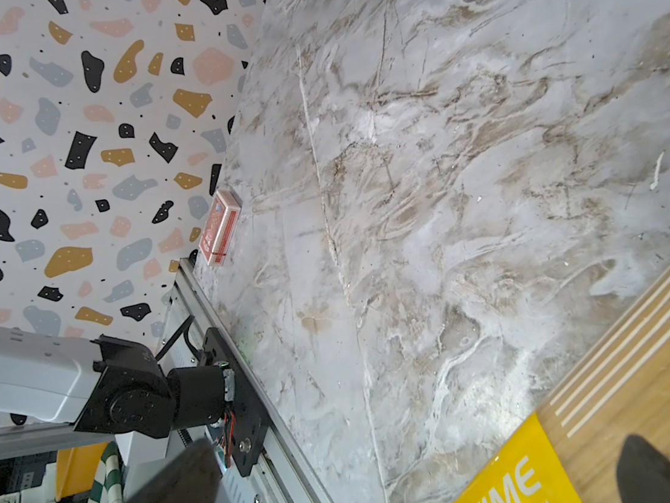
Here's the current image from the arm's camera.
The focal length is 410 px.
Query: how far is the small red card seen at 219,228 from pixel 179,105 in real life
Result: 23.1 cm.
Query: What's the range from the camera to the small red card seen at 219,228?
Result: 61.5 cm.
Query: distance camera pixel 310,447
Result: 39.9 cm.
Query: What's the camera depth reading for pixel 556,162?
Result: 22.3 cm.
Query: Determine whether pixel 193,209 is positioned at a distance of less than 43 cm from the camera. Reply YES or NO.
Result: NO.
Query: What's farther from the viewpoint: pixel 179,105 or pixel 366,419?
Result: Pixel 179,105.
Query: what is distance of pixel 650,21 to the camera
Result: 18.4 cm.
